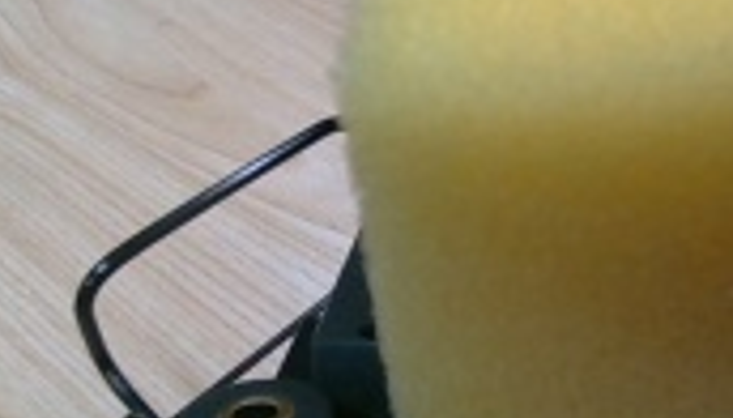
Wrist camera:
Question: What depth does the camera see point (40, 262) at? Answer in mm. Digits only.
Answer: 251

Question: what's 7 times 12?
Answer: 7 times 12 is 84.

Question: Guess how far point (27, 356) is from the lens. Answer in mm. Digits only.
Answer: 232

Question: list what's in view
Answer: yellow foam-like block, bent black wire, dark hardware, wood-grain surface

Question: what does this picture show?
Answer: A close-up of a yellow, spongy-looking block next to a bent black wire and some dark hardware, over a pale wood-grain surface.

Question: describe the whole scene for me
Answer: A soft yellow block fills the right side of the frame and is a bit blurry. To its left, a bent black wire or rod loops out over a light wood-grain surface. Dark hardware with a round part sits along the bottom edge.

Question: Find the depth of point (509, 78). Answer in mm. Digits only.
Answer: 38

